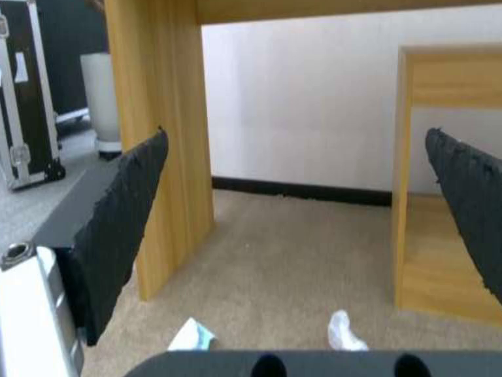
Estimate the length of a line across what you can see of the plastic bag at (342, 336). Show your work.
Physical size ≈ 5.5 cm
Edge pixels: (329, 344), (351, 331)
Size in the image = sqrt((351 - 329)^2 + (344 - 331)^2) = 26 px
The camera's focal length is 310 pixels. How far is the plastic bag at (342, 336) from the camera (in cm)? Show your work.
Depth = focal length * physical size / size in the image = 310 * 5.5 / 26 = 65.6 cm
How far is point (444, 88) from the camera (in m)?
0.685
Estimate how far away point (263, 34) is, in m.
1.298
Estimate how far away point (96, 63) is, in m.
1.747
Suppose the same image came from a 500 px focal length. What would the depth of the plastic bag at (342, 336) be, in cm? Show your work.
Depth = focal length * physical size / size in the image = 500 * 5.5 / 26 = 105.8 cm
